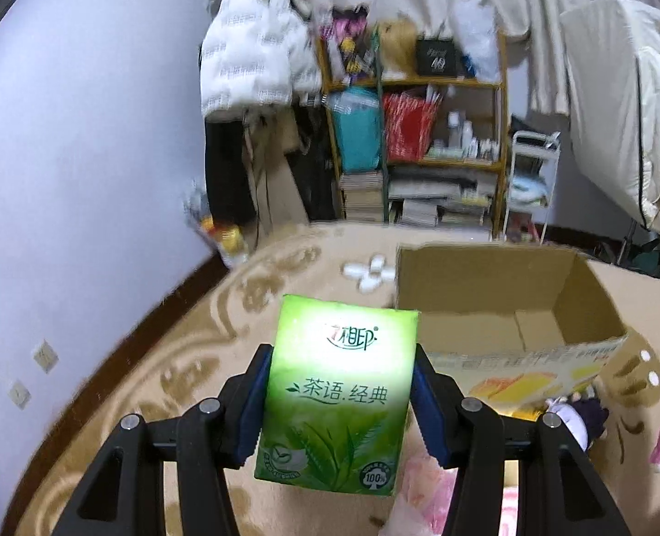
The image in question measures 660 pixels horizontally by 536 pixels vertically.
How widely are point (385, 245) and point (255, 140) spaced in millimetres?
749

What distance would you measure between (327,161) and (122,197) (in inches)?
34.09

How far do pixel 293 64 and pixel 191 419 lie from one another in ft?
3.387

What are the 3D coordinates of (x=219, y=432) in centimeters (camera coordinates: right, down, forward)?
(-3.1, 4.5, 6.5)

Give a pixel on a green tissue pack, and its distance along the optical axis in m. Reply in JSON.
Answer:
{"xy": [337, 391], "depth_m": 0.088}

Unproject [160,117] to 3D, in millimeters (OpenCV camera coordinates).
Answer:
(-708, -627, 902)

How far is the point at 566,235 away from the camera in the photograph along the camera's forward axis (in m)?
1.097

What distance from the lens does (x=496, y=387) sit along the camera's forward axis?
20.7 cm

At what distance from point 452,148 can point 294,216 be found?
71.6cm

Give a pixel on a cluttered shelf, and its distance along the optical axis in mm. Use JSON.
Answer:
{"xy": [418, 129], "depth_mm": 933}

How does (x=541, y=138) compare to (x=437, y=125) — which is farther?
(x=437, y=125)

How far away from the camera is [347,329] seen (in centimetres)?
9.7

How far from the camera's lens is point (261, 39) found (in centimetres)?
65.8

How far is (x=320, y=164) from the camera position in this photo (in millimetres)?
1196

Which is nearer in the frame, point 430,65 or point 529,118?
point 430,65

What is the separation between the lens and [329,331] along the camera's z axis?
3.80 inches

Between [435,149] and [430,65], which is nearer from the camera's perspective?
[430,65]

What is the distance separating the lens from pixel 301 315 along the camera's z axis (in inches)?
3.93

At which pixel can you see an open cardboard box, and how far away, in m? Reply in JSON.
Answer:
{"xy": [492, 294], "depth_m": 0.317}

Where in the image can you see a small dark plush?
(584,414)

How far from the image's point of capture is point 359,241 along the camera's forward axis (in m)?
0.552
